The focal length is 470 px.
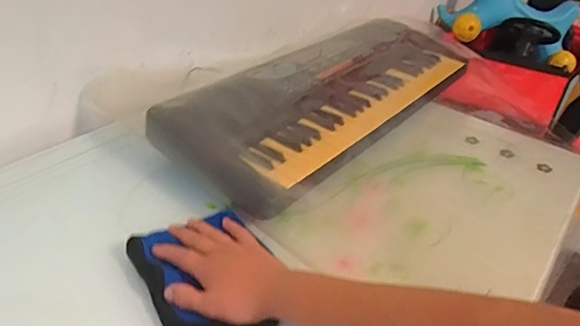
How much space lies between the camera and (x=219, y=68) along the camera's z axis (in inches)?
38.55

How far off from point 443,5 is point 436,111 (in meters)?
1.002

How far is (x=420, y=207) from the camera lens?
679 mm

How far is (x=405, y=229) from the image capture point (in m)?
0.641

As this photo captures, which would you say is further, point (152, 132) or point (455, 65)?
point (455, 65)

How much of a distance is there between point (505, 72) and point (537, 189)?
2.968 feet

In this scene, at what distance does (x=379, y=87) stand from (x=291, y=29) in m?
0.405

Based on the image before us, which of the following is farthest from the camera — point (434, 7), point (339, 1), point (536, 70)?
point (434, 7)

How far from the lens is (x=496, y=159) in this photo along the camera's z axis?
0.802m

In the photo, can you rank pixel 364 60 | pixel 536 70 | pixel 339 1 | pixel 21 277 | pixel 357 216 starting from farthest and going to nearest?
pixel 536 70
pixel 339 1
pixel 364 60
pixel 357 216
pixel 21 277

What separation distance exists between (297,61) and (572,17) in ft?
4.573

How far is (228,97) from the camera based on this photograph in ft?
2.407

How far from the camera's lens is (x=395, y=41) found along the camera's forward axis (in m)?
1.044

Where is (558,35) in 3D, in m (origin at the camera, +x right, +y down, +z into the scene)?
(0.931, -0.443, 1.622)

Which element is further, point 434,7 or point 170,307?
point 434,7

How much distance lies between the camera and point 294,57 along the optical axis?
2.951 feet

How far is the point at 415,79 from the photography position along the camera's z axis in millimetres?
947

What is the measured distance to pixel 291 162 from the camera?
2.192 ft

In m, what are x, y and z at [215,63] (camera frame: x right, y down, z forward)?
(-0.156, -0.207, 0.972)

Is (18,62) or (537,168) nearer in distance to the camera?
(18,62)

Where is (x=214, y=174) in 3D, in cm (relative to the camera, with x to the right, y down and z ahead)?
(-10.2, 1.5, 63.3)

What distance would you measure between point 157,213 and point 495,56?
1.350 metres

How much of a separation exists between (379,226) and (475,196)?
0.589 feet
